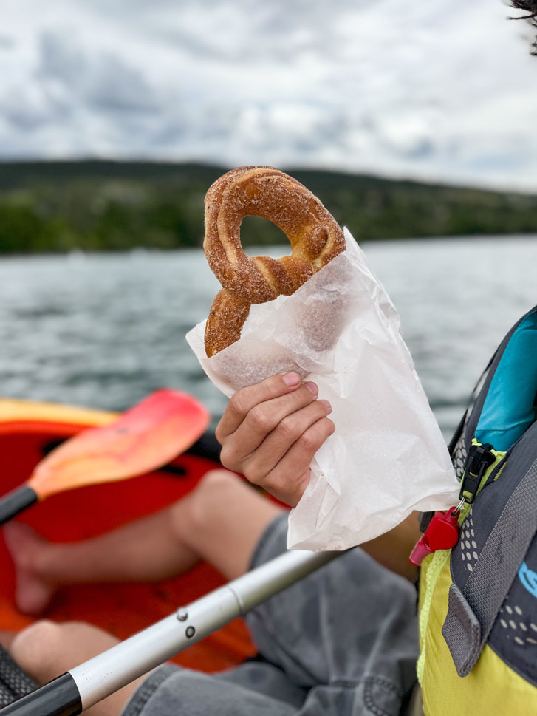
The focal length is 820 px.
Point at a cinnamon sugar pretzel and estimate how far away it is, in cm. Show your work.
Pixel: (261, 270)
Opposite edges: (210, 355), (290, 176)
Size in pixels = sqrt((290 - 210)**2 + (355 - 176)**2) = 196 px
Actual size ~ 16.9 cm
Distance = focal length * actual size / size in pixels = 820 * 16.9 / 196 = 70.7 cm
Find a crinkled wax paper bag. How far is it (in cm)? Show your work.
Pixel: (360, 396)
Opposite edges: (302, 287), (393, 524)
Size in pixels = sqrt((393 - 302)**2 + (524 - 287)**2) = 254 px
Actual size ~ 22.0 cm
Distance = focal length * actual size / size in pixels = 820 * 22.0 / 254 = 71.0 cm
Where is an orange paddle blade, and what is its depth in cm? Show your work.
Pixel: (124, 444)
Opposite edges: (28, 485), (205, 408)
Size in pixels = sqrt((205 - 28)**2 + (485 - 408)**2) = 193 px
Actual size ~ 30.8 cm
Distance = focal length * actual size / size in pixels = 820 * 30.8 / 193 = 130.9 cm
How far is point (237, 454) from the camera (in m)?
0.73
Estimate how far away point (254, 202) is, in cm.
70.3
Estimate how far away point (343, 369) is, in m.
0.71
